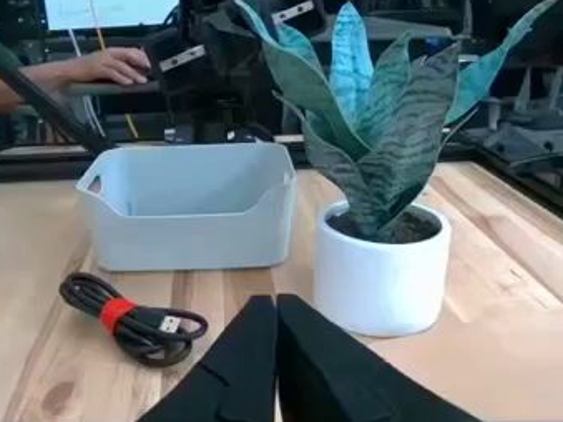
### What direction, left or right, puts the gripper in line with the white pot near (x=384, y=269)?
right

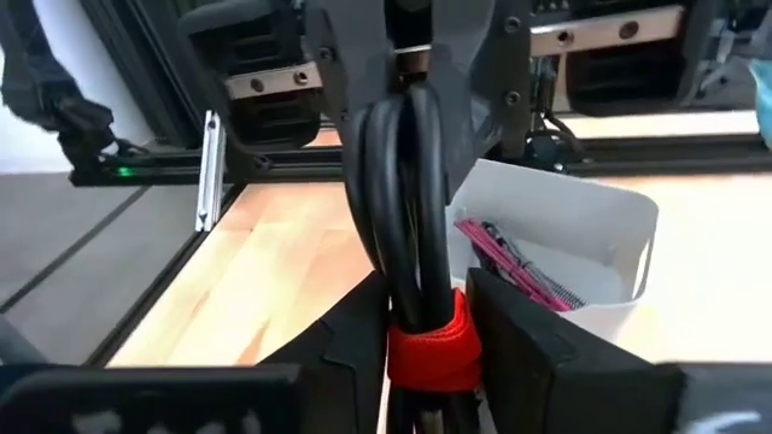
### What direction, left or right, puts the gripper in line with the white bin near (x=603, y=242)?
right

